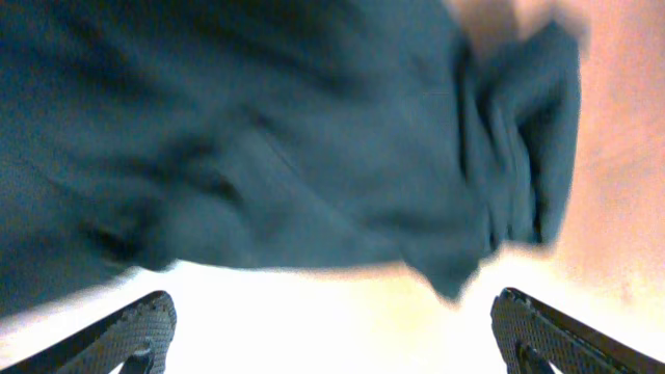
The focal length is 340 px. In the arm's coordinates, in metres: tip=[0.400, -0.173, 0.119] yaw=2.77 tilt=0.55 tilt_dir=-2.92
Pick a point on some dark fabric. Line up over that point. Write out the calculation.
Dark fabric: pixel (245, 134)
Spot straight below the gripper: (241, 213)
Error right in the picture ≈ 0.004 m
Error up in the picture ≈ 0.048 m
Picture right, in the arm's axes = (cos(yaw), sin(yaw)) = (cos(2.77), sin(2.77)) = (-0.932, 0.363)
Picture up, in the arm's axes = (-sin(yaw), cos(yaw)) = (-0.363, -0.932)
Move = error right · picture right + error up · picture up = 0.004 · (-0.932, 0.363) + 0.048 · (-0.363, -0.932) = (-0.021, -0.043) m
Target = tip + move = (0.400, -0.173) + (-0.021, -0.043) = (0.379, -0.216) m
Distance to move = √((-0.021)² + (-0.043)²) = 0.048 m
Lined up before the move (within 0.02 m)? 0.048 ≥ 0.02, so no
